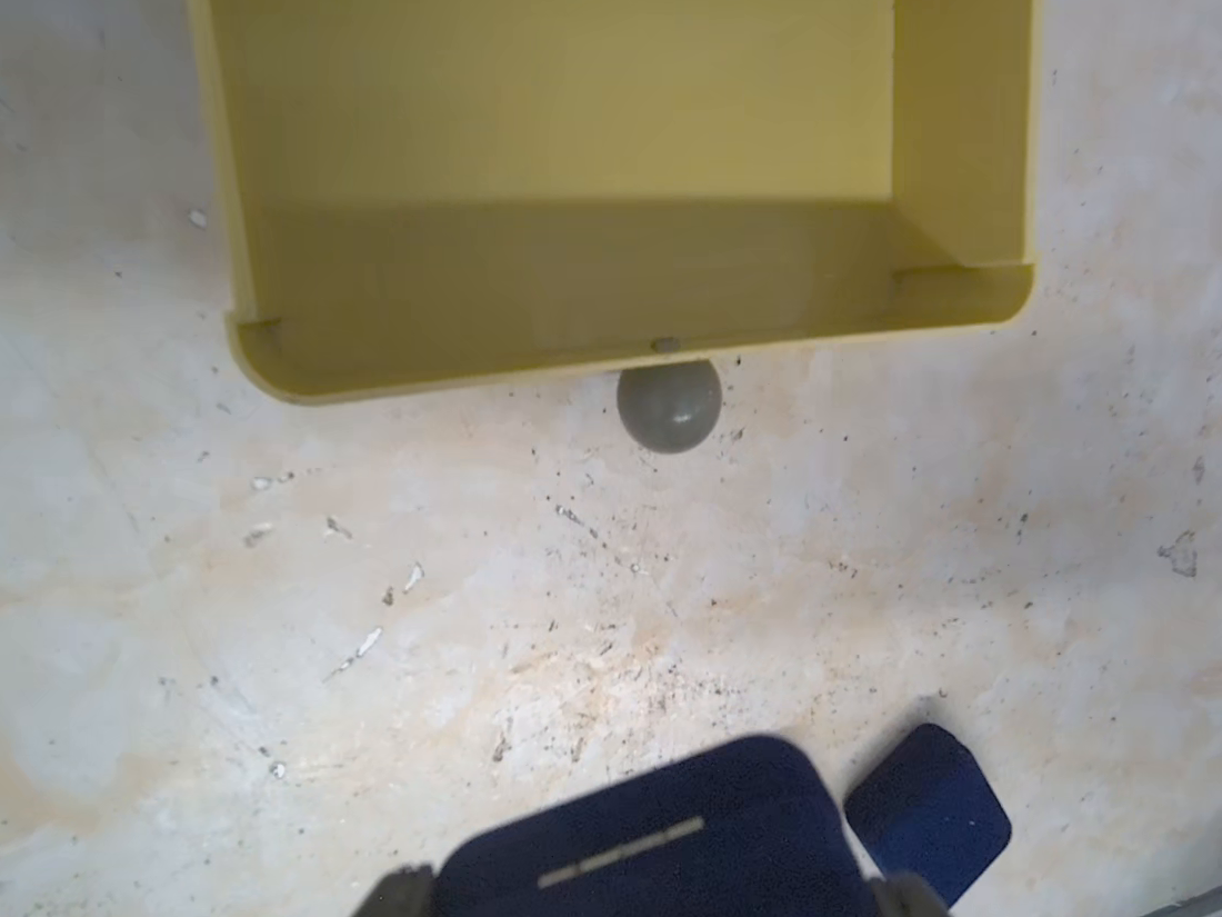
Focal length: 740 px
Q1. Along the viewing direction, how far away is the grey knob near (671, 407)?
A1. 19.4 cm.

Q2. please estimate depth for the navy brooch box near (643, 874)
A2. 8.4 cm.

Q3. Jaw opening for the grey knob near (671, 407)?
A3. 2.7 cm.

